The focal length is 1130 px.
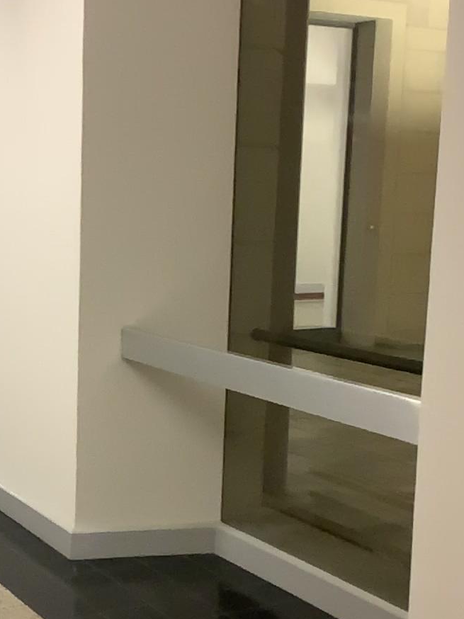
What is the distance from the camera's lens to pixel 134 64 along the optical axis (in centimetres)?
441

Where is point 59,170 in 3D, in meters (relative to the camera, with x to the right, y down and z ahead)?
(-0.69, -0.56, 4.51)

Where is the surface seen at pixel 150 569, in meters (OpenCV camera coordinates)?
(-0.32, 1.03, 4.44)

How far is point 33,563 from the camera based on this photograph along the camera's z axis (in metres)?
4.44

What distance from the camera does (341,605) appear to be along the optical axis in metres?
3.96

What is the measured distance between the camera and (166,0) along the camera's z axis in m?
4.42

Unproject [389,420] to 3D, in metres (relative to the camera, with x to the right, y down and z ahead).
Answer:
(0.44, 0.31, 3.20)

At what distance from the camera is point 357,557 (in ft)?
14.4

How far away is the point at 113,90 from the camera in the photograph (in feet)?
14.5

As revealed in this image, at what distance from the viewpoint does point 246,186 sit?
15.3 feet

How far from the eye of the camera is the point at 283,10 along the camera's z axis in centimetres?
475

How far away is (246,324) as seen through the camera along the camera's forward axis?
15.7 ft
